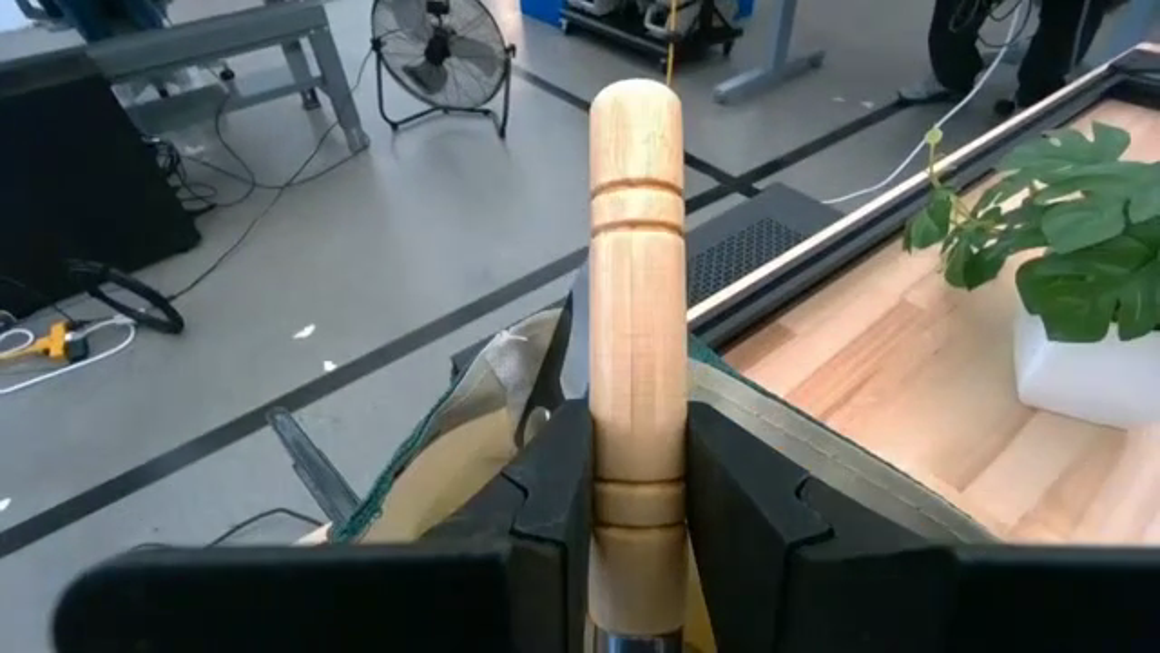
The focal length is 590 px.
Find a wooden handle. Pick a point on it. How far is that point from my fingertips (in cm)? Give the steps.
Where the fingertips would meet: pixel (639, 434), depth: about 11.0 cm
Wooden handle: pixel (638, 392), depth: about 9.4 cm
Ahead = object depth - fingertip depth = 9.4 - 11.0 = -1.6 cm
Right of the fingertips: about -0.1 cm
Down from the fingertips: about -0.9 cm
Straight-line distance = sqrt(ahead^2 + right^2 + down^2) = sqrt((-1.6)^2 + (-0.1)^2 + (-0.9)^2) = 1.8 cm
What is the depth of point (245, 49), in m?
2.05
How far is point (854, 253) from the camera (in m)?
0.39
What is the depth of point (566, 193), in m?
2.15
